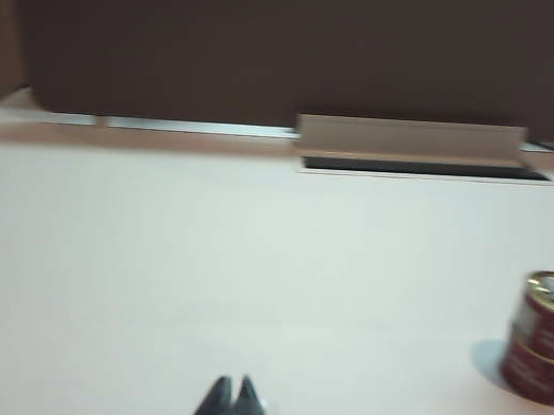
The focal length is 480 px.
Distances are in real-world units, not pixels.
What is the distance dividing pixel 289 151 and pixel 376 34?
0.222 meters

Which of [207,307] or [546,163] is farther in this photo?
[546,163]

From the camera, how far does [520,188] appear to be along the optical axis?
2.233ft

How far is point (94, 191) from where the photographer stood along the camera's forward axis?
0.581 metres

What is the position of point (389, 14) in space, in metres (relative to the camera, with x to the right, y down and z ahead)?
(0.168, -0.290, 0.716)

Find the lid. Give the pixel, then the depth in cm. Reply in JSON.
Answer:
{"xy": [410, 138], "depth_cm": 77.5}

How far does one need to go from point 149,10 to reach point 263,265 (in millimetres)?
466

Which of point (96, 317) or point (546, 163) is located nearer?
point (96, 317)

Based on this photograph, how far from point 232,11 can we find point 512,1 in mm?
416

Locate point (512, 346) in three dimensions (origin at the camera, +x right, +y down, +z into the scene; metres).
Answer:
(0.162, 0.096, 0.333)

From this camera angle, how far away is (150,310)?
387mm

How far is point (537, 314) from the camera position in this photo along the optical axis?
309mm

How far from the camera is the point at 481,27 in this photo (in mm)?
727

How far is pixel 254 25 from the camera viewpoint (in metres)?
0.723

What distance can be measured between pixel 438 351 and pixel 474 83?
543mm

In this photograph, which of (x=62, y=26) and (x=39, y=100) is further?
(x=39, y=100)

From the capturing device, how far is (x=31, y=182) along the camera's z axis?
0.592 metres

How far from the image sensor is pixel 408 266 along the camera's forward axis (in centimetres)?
47.3
